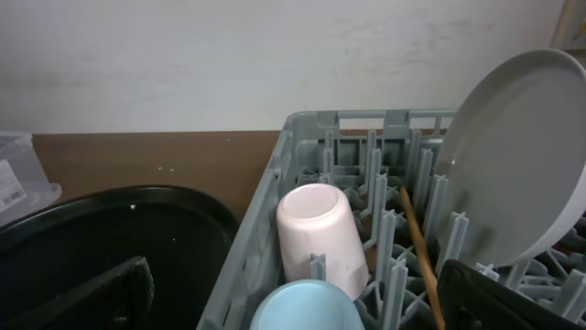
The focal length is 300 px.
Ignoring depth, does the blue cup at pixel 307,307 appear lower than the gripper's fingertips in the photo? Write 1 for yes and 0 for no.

1

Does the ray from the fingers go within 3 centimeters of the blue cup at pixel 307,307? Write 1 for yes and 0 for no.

0

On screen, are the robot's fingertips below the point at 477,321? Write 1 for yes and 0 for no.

0

